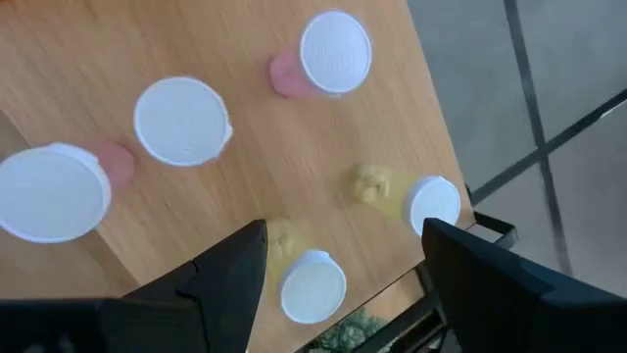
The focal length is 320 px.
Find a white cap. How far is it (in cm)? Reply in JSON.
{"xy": [183, 131], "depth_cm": 9.4}
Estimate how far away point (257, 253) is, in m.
0.091
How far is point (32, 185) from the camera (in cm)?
8.3
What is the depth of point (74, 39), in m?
0.129
